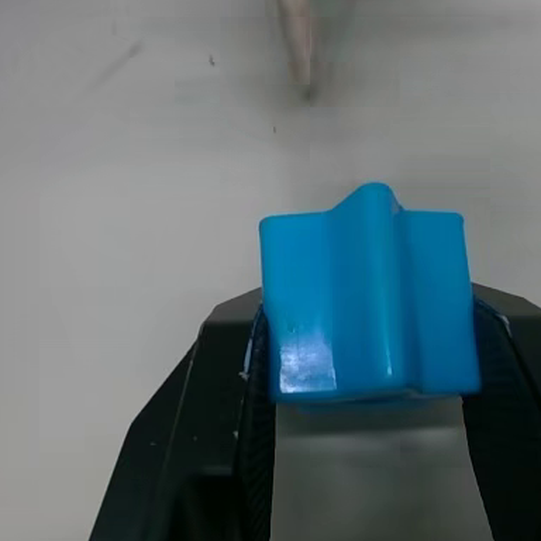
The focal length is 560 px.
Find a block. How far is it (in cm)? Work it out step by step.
Location: (368, 297)
Edges: (359, 188), (376, 399)
Size in the image = √((376 - 359)² + (399 - 188)²) = 212 px
Actual size ≈ 2.9 cm
Depth = focal length × actual size / size in the image = 560 × 2.9 / 212 = 7.7 cm
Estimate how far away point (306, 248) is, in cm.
8.3
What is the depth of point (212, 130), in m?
0.130
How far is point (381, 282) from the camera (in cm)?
7.4
